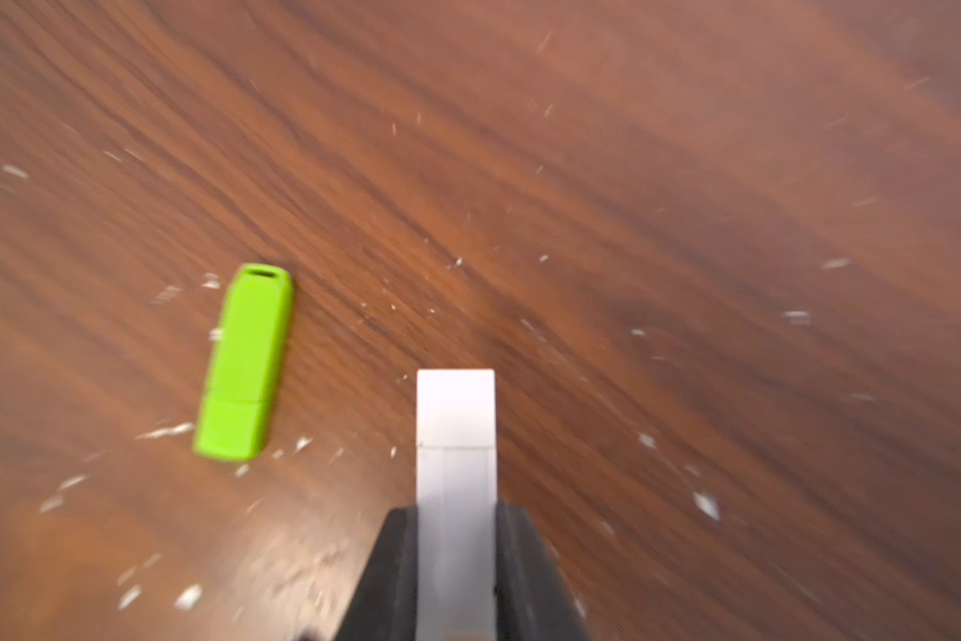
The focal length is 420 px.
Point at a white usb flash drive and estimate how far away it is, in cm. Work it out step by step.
Location: (455, 423)
Edge pixels: (418, 514), (494, 514)
Size in pixels = 494 - 418 = 76 px
True size ≈ 1.5 cm
Depth = focal length × true size / size in pixels = 420 × 1.5 / 76 = 8.3 cm
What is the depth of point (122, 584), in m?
0.131
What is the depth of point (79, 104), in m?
0.166
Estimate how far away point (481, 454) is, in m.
0.089
